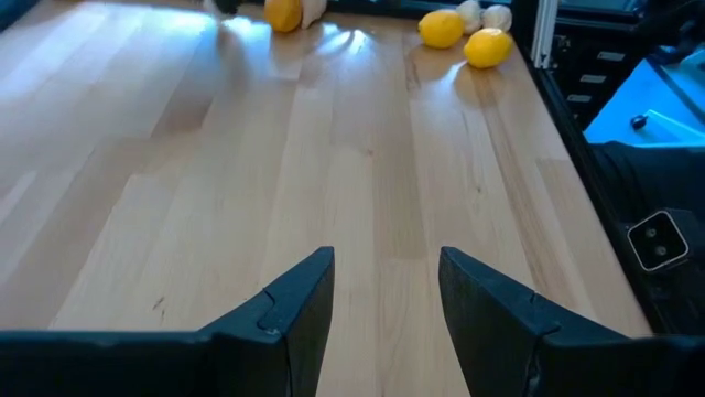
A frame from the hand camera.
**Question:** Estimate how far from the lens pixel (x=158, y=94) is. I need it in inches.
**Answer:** Close to 16.2in.

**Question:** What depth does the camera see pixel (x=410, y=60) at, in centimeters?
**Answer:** It's 50.1cm away.

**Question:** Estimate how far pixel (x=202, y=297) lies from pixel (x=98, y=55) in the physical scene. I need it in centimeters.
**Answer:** It comes to 36.7cm.

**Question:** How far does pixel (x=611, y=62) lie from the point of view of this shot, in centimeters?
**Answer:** I'd estimate 62.0cm.

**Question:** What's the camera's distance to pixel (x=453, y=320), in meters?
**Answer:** Looks like 0.092m.

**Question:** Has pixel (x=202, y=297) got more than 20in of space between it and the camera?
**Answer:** No

